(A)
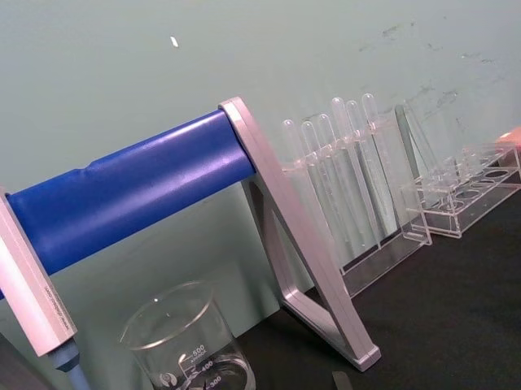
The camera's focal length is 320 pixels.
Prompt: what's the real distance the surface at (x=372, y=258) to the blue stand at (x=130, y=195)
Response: Looks like 37.7 centimeters.

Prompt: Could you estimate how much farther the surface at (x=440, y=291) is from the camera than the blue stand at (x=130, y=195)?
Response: Depth difference is 13.6 centimeters.

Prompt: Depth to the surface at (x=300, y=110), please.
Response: About 48.3 centimeters from the camera.

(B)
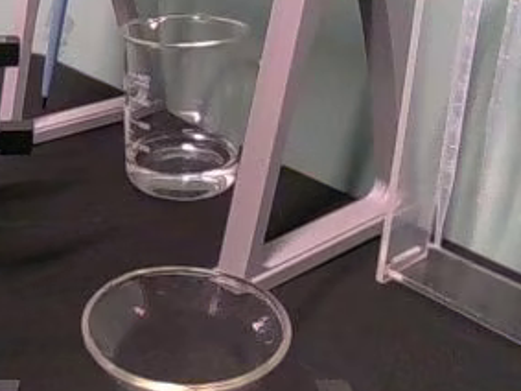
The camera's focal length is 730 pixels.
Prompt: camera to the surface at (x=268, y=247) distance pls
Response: The depth is 44.4 centimeters.

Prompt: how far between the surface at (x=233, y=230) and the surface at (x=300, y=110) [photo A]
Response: Best guess: 20.4 centimeters.

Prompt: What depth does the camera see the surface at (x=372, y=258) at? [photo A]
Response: About 49.0 centimeters from the camera.

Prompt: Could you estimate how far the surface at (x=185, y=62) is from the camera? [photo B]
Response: I'd estimate 47.4 centimeters.

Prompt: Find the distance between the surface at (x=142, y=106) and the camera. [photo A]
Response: It's 40.1 centimeters away.

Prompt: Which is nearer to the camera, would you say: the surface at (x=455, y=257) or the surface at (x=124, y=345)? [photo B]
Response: The surface at (x=124, y=345), it seems.

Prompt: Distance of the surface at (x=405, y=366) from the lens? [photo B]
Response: That's 37.7 centimeters.

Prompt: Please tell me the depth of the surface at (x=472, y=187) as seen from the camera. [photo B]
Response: 47.0 centimeters from the camera.

